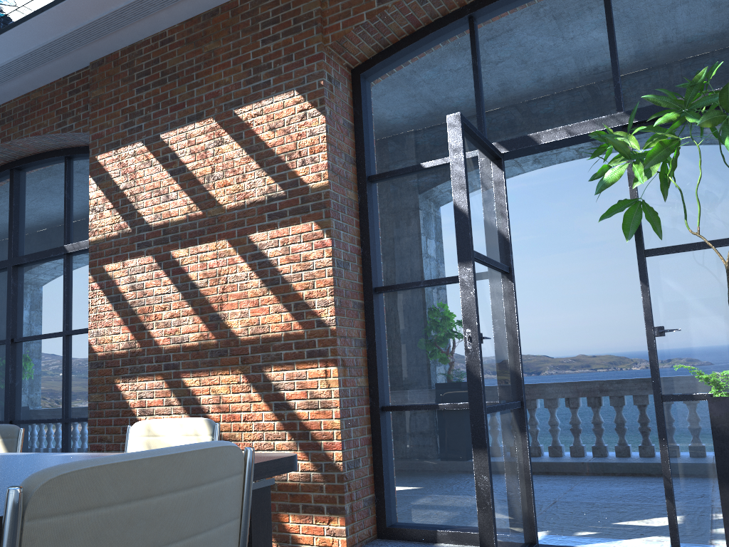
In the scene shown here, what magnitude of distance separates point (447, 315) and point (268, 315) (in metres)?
1.23

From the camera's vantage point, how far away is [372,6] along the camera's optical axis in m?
4.22

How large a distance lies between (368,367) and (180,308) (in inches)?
60.2

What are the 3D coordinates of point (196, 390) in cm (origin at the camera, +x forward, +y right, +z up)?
(463, -123, -67)

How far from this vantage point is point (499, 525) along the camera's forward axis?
3.30 metres

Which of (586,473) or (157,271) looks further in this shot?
(586,473)

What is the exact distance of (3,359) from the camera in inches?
261

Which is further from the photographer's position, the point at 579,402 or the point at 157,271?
the point at 579,402

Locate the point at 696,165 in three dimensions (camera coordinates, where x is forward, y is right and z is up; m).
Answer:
(3.58, 1.89, 0.76)

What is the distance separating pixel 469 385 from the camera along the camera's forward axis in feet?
10.6

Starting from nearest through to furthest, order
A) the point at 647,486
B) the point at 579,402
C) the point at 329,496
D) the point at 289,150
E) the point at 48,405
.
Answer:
the point at 329,496, the point at 289,150, the point at 647,486, the point at 48,405, the point at 579,402

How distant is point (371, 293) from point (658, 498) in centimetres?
290

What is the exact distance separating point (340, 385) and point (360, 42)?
2395 millimetres

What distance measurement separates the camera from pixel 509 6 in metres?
4.23

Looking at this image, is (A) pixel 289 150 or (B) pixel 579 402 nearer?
(A) pixel 289 150

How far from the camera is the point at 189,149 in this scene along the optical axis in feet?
16.1

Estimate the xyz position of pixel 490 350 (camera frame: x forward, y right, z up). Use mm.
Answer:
(3509, 699, -290)

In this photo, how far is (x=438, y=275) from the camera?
169 inches

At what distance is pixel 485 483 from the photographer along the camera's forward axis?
316 centimetres

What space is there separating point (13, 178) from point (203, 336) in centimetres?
366

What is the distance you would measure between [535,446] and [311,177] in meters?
4.46

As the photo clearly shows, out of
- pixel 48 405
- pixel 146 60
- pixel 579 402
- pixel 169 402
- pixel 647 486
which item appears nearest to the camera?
pixel 169 402

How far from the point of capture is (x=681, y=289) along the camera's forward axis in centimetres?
356
